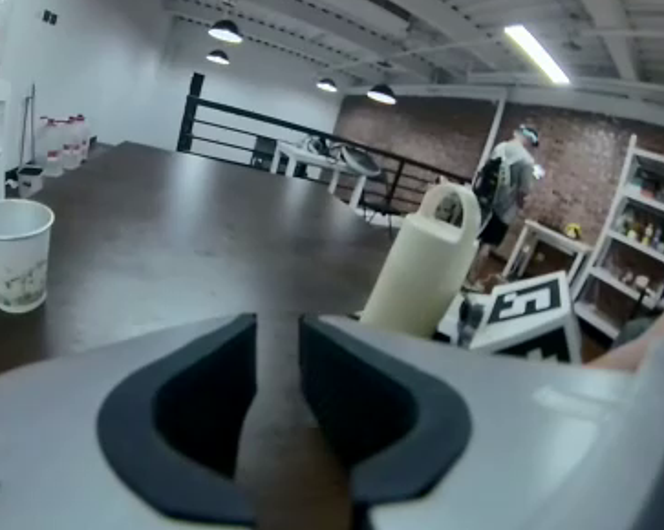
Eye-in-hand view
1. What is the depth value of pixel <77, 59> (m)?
Around 1.39 m
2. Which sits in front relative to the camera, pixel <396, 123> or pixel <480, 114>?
Pixel <480, 114>
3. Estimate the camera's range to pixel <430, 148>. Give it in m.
Around 4.79 m
